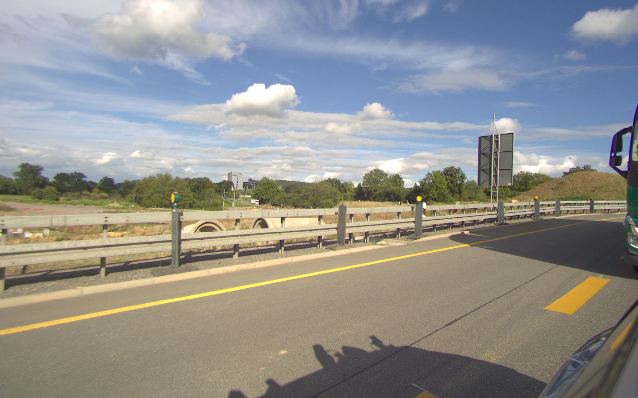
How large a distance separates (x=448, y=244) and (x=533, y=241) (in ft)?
10.3

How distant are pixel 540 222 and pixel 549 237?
27.7 ft

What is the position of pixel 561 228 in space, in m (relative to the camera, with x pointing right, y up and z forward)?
(11.36, -1.49, 15.19)

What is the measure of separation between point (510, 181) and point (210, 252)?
701 inches

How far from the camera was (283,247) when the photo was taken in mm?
8617

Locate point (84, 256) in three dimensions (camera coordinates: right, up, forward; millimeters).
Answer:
(-3813, -982, 5475)

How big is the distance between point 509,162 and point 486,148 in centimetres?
157

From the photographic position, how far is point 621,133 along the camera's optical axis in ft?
21.5

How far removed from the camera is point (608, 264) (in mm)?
7327

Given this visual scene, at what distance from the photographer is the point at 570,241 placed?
1091cm

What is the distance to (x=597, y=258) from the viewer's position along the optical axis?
7.99 meters

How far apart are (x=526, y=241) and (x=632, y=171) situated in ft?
17.0

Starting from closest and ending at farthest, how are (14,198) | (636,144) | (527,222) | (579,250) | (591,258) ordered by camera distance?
(636,144) < (591,258) < (579,250) < (527,222) < (14,198)

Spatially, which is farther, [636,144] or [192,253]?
[192,253]

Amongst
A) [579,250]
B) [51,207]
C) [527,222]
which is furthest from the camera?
[51,207]

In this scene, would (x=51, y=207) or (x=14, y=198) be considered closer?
(x=51, y=207)

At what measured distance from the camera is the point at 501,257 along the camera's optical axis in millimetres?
8100

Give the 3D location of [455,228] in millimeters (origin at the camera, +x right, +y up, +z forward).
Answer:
(6163, -1415, 14423)

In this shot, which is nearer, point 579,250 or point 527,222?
point 579,250

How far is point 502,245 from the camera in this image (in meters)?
9.98

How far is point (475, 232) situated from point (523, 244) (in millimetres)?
3461

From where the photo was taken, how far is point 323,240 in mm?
11085

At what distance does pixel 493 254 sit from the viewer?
853cm
